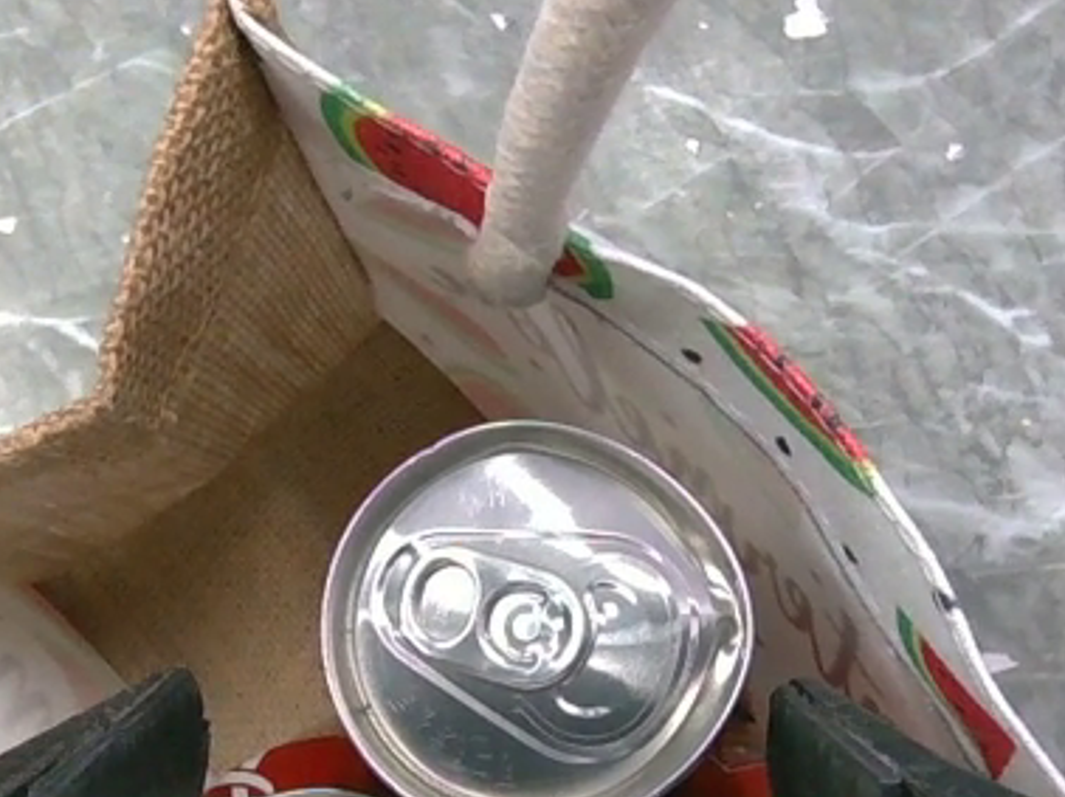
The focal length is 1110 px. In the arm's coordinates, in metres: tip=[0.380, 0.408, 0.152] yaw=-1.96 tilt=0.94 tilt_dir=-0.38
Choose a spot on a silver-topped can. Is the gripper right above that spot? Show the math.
Silver-topped can: pixel (536, 626)
Spot straight below the gripper: (505, 686)
Gap right in the image ≈ 0.005 m
Gap up in the image ≈ 0.007 m
Image right, in the arm's axes = (cos(yaw), sin(yaw)) = (cos(-1.96), sin(-1.96)) = (-0.379, -0.925)
Image up, in the arm's axes = (-sin(yaw), cos(yaw)) = (0.925, -0.379)
Move = gap right * image right + gap up * image up = 0.005 * (-0.379, -0.925) + 0.007 * (0.925, -0.379) = (0.005, -0.007) m
Target = tip + move = (0.380, 0.408) + (0.005, -0.007) = (0.385, 0.401) m
Length of the move = sqrt(0.005^2 + (-0.007)^2) = 0.009 m
Lined up (within 0.02 m)? 0.009 < 0.02, so yes
